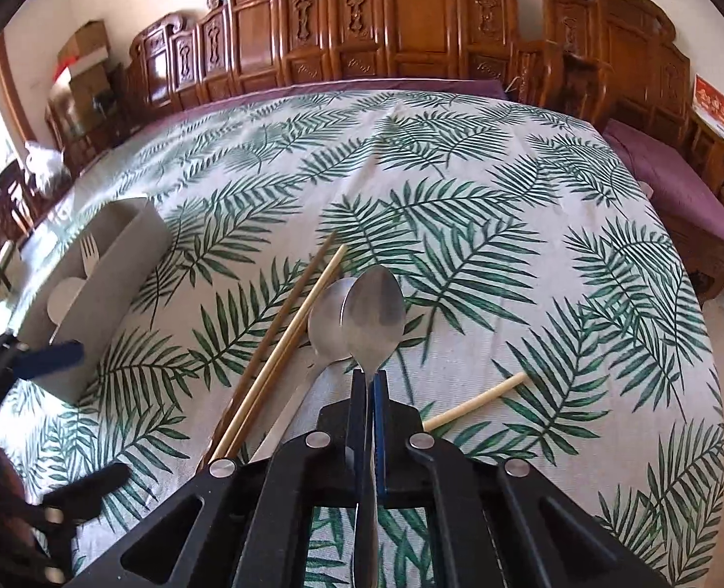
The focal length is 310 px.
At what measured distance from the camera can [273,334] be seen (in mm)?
187

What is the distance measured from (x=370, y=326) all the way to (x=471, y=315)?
7.4 centimetres

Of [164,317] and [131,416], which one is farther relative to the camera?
[164,317]

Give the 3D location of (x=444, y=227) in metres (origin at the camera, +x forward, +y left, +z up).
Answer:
(0.224, -0.063, 0.052)

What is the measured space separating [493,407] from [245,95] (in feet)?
4.681

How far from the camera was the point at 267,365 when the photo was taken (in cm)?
16.9

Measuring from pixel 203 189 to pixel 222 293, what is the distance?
0.191 m

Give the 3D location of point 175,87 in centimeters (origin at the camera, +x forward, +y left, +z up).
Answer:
(113.3, 100.8, 112.2)

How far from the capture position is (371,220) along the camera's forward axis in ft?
0.787

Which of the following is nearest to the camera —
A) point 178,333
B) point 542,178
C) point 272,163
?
point 178,333

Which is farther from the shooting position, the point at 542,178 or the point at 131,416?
the point at 542,178

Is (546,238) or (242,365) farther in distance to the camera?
(546,238)

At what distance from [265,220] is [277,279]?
0.074 metres

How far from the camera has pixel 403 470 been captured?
0.070m

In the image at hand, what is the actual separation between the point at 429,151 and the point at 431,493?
1.065ft

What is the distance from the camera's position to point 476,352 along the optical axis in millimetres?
164

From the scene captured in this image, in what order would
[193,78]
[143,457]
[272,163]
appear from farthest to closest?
[193,78] → [272,163] → [143,457]

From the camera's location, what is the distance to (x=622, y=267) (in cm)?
18.6

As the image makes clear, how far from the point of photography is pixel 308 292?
204 millimetres

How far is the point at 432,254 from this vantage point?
0.213 metres

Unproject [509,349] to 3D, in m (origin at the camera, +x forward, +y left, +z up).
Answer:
(0.162, -0.086, -0.032)

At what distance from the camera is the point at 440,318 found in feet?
0.593

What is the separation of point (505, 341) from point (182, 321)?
22.6cm
